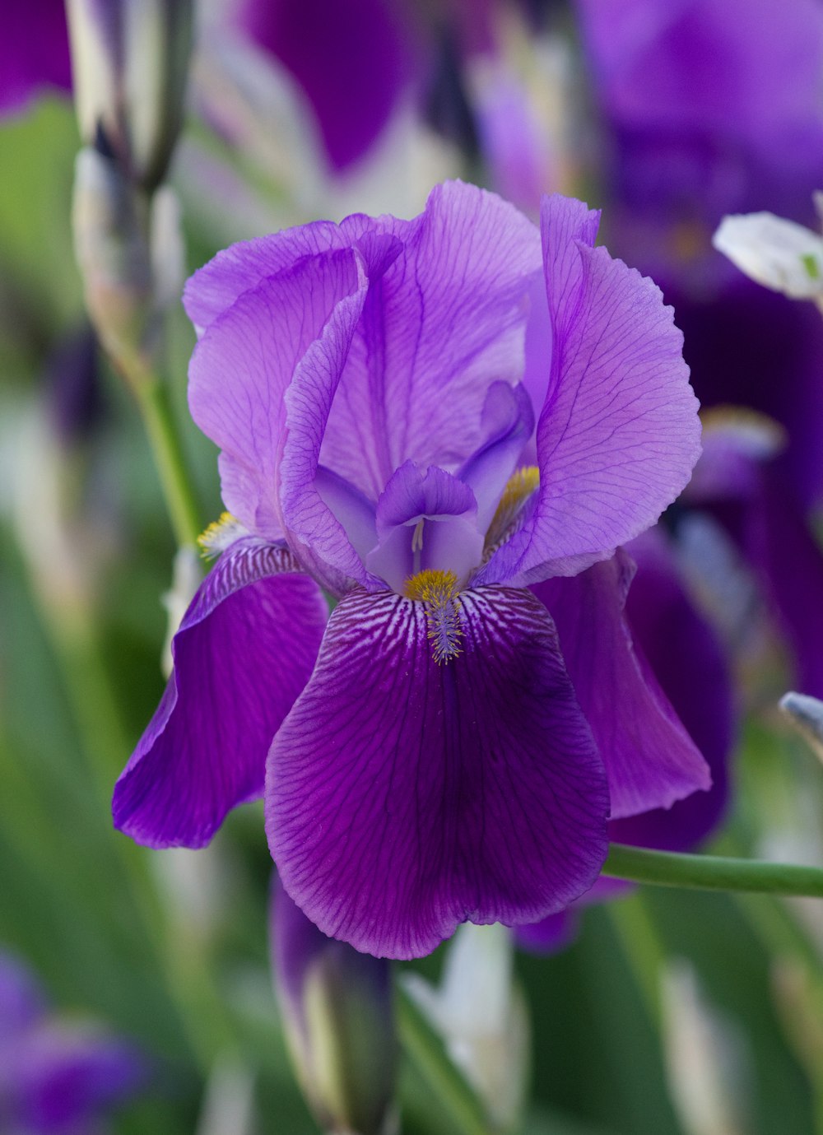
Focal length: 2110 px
Side to side, the width of the dark purple lower petal at (434, 775) is about 5.3 centimetres.
In reality, the green stem at (169, 460) is 0.5 centimetres wide.
Lengthwise, the purple iris flower at (425, 569) comes in at around 11.0 centimetres.
Looking at the dark purple lower petal at (434, 775) and the green stem at (169, 460), what sits nearer the lens is the dark purple lower petal.
